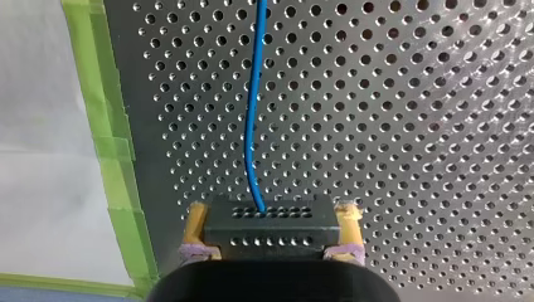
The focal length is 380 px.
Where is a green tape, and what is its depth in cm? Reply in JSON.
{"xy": [97, 78], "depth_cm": 34.7}
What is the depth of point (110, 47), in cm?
33.1
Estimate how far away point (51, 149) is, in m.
0.395
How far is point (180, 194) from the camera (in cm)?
40.9
